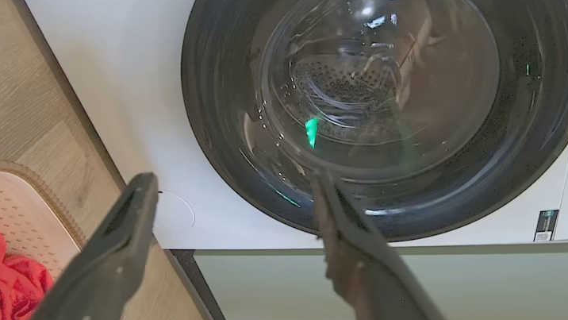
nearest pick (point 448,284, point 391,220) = Point 391,220.
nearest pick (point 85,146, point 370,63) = Point 370,63.
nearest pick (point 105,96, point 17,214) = Point 17,214.
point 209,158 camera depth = 57.5 cm.
